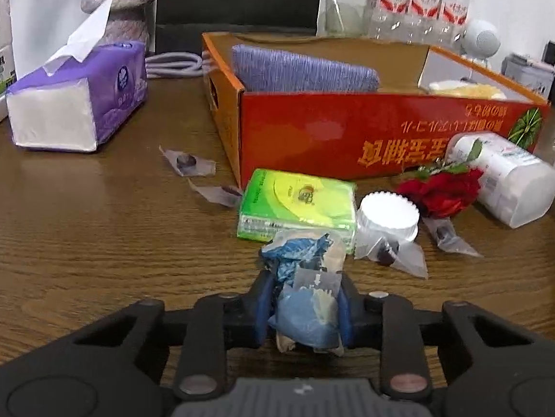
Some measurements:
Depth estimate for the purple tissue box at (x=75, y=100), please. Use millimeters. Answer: Estimated at 240 millimeters.
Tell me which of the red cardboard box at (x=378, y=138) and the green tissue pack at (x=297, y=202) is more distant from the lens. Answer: The red cardboard box is deeper.
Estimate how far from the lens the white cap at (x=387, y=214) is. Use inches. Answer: The depth is 8.3 inches.
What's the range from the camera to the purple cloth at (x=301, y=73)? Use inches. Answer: 8.5 inches, roughly.
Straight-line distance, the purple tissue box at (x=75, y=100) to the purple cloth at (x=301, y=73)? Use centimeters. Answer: Close to 18.4 centimeters.
